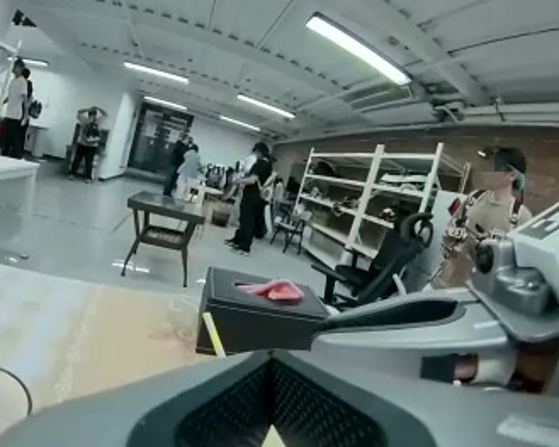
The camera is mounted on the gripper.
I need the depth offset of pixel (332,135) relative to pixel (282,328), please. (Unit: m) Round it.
Pixel (332,135) sits 4.6 meters further back.
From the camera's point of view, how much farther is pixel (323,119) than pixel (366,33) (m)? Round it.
Something like 2.6 meters.
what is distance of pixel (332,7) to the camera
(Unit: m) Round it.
Roughly 2.1 meters from the viewpoint.
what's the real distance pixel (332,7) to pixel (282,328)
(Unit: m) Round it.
That's roughly 2.9 meters.
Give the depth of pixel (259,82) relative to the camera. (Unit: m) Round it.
It's roughly 4.3 meters from the lens.
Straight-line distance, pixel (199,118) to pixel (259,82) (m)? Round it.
Somewhere around 1.4 meters.
